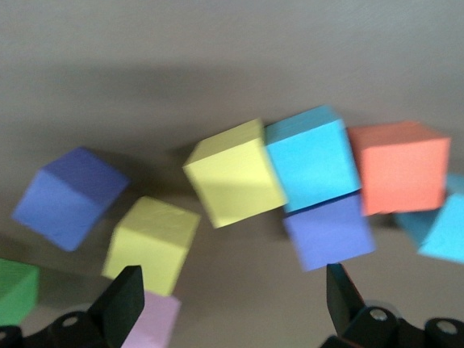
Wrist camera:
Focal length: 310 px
The green block near (16, 278) — how much sideways and how much up or down to line up (m)? Use signs: + is right and up. (-0.244, -0.091)
What's the distance between the gripper's fingertips and the pale pink block near (151, 332) (m)? 0.216
Which way and how far, on each of its three axes, should the hand travel to reach the orange-red block near (402, 156) (m)? Use signs: + is right and up and forward. (0.123, 0.050, 0.079)
Does the purple cube near (330, 232) appear on the left or right relative to the tool tip? right
How far away is the yellow cube near (227, 168) from the hand's fingertips (m)? 0.092
